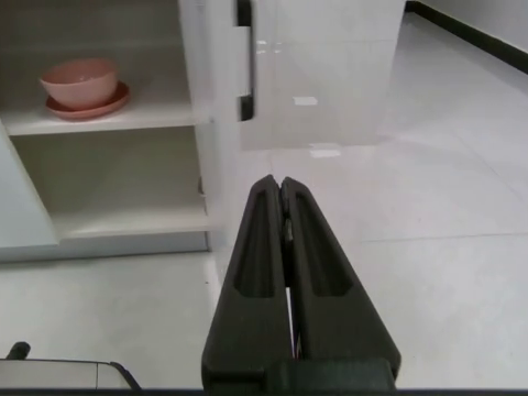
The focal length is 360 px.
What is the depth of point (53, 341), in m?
0.784
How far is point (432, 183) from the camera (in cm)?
116.4
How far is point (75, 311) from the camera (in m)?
0.834
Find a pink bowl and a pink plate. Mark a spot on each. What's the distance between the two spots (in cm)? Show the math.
Pink bowl: at (69, 88), depth ≈ 65.9 cm
Pink plate: at (72, 114), depth ≈ 69.2 cm
Offset in the image plane ≈ 4.3 cm
Depth offset = 69.2 - 65.9 = 3.3 cm
Distance = √(offset in the image plane² + depth offset²) = √(4.3² + 3.3²) = 5.4 cm
